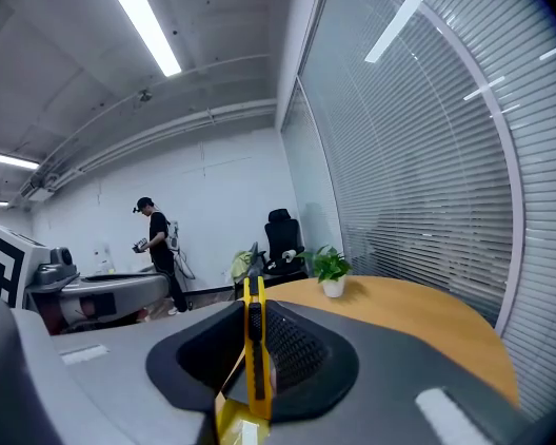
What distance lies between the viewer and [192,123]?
1918 millimetres

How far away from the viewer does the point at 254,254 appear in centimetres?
214.6

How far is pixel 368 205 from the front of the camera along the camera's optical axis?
0.894 m

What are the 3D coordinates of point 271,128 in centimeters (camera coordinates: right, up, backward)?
(-8.6, 162.8, -250.0)

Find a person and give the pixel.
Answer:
(159, 244)

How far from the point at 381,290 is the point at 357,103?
92.6 centimetres

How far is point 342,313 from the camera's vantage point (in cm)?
51.9

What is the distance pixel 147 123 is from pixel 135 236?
2.098 metres

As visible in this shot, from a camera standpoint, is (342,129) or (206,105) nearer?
(342,129)

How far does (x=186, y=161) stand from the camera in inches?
91.95

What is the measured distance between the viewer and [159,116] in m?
1.977

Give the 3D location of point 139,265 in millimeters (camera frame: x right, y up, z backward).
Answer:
(-2444, -794, -2165)

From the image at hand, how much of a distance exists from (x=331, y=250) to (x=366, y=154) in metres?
0.557

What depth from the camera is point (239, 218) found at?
8.120ft

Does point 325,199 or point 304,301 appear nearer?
point 304,301

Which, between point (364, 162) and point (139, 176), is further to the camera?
point (139, 176)

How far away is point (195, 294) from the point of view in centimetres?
241.9

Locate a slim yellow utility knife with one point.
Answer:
(254,339)

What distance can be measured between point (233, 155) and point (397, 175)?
2.390 metres
